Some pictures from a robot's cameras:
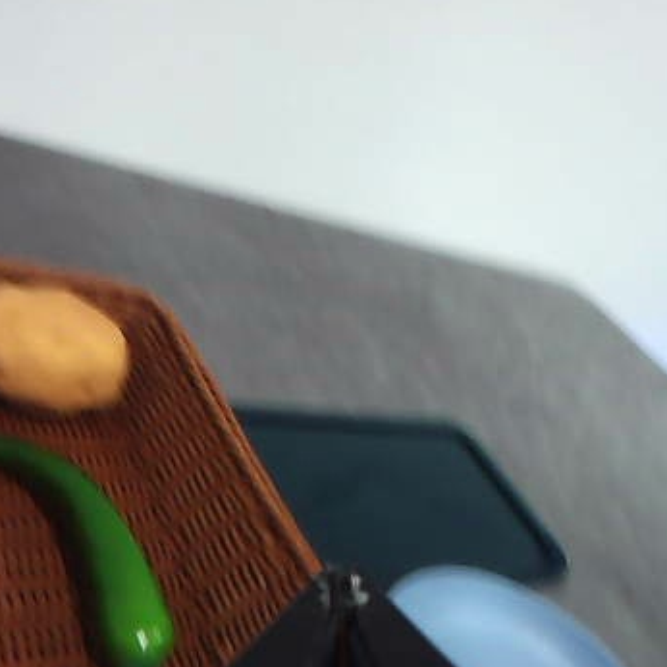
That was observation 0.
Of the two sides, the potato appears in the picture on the left.
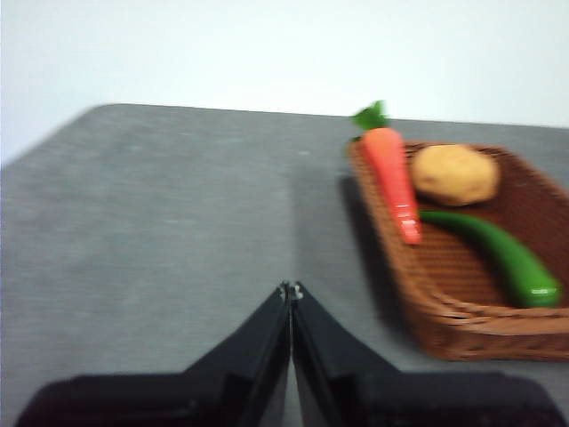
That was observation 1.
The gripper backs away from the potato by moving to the left.
